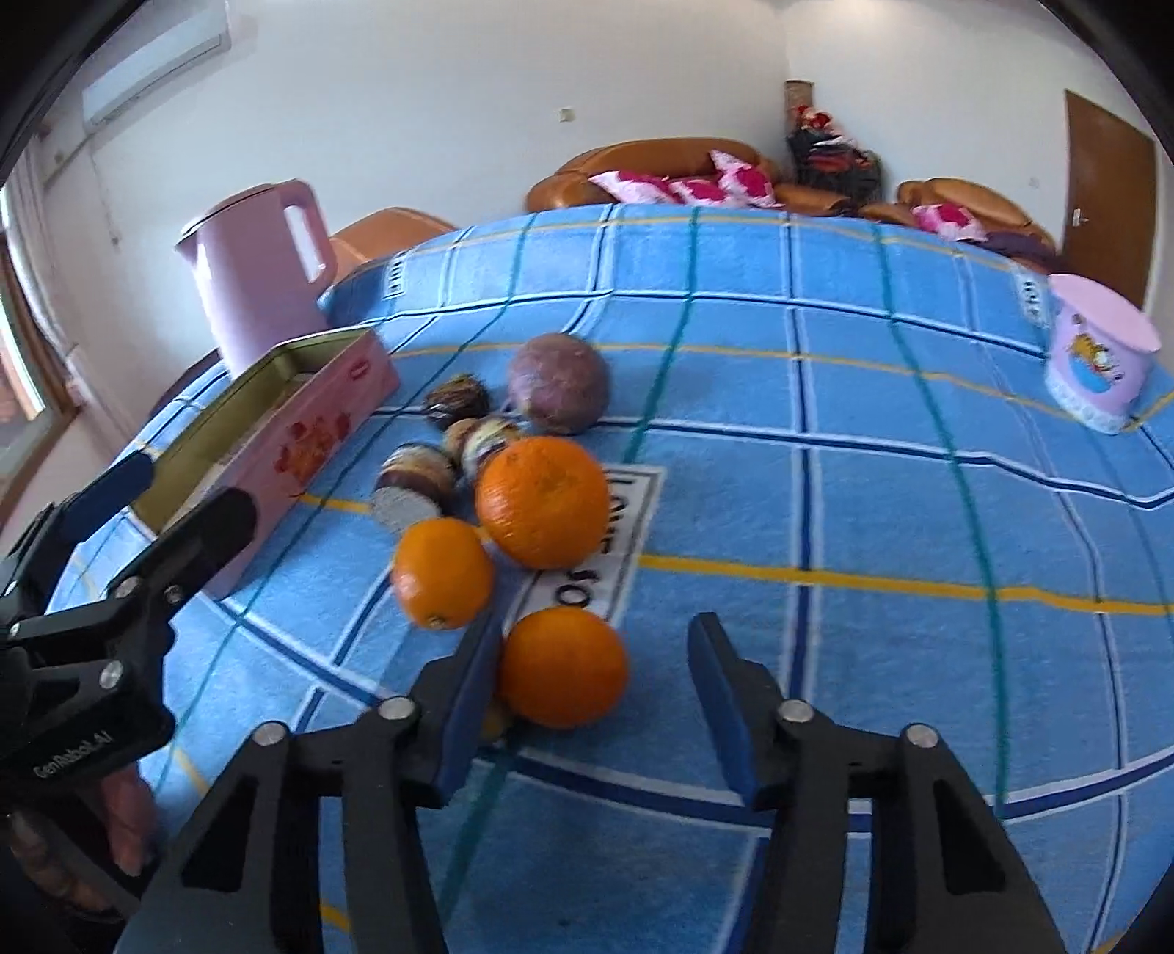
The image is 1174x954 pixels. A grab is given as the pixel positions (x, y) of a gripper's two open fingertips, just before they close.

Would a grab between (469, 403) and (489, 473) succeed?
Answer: No

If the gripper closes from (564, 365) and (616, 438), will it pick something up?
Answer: Yes

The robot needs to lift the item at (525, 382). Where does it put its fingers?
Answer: [[502, 423], [625, 385]]

